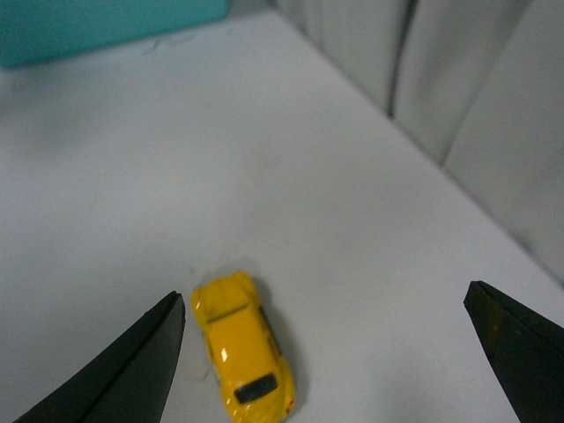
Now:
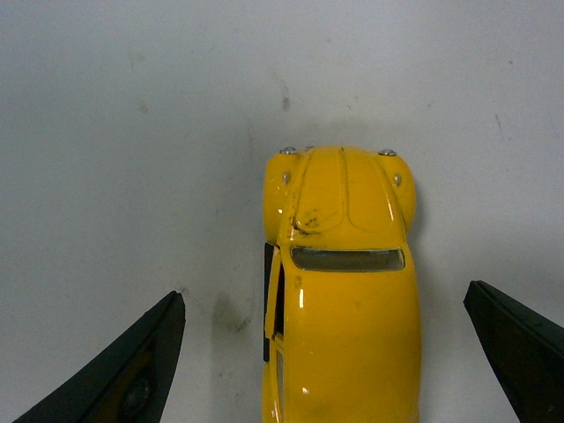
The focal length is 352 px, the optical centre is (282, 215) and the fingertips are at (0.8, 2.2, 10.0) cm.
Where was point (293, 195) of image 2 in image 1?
[202, 302]
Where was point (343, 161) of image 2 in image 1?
[218, 283]
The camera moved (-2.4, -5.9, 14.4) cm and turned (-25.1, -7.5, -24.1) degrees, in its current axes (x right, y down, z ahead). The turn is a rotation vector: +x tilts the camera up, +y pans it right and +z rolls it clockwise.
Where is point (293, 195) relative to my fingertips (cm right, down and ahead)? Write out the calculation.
In image 1: (202, 302)
Lens distortion: small
Corrected for the turn = (202, 302) rotated by (25.1, 7.5, 24.1) degrees = (253, 119)
Shift in y = 119 - 195 = -76 px
Pixels from centre = 119 - 215 = -96 px
Depth = (focal length * move down - pixels from centre * move ahead) / shift = (352 * (-5.9) - (-96) * 14.4) / (-76) = (-2076.8 - (-1382.4)) / (-76) = -694.4 / (-76) = 9.1 cm
Right of the camera = (x - centre x) * depth / focal length = (293 - 282) * 9.1 / 352 = 0.3 cm
Down from the camera = (y - centre y) * depth / focal length = (195 - 215) * 9.1 / 352 = -0.5 cm
Offset = (right, down, depth) - fingertips = (0.3, -0.5, 9.1) - (0.8, 2.2, 10.0) = (-0.5, -2.7, -0.9) cm
Between the fingers? no
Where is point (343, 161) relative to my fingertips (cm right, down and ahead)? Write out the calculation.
In image 1: (218, 283)
Lens distortion: small
Corrected for the turn = (218, 283) rotated by (25.1, 7.5, 24.1) degrees = (274, 108)
Shift in x = 274 - 343 = -69 px
Pixels from centre = 274 - 282 = -8 px
Depth = (focal length * move right - pixels from centre * move ahead) / shift = (352 * (-2.4) - (-8) * 14.4) / (-69) = (-844.8 - (-115.2)) / (-69) = -729.6 / (-69) = 10.6 cm
Right of the camera = (x - centre x) * depth / focal length = (343 - 282) * 10.6 / 352 = 1.8 cm
Down from the camera = (y - centre y) * depth / focal length = (161 - 215) * 10.6 / 352 = -1.6 cm
Offset = (right, down, depth) - fingertips = (1.8, -1.6, 10.6) - (0.8, 2.2, 10.0) = (1.0, -3.8, 0.6) cm
Between the fingers? no
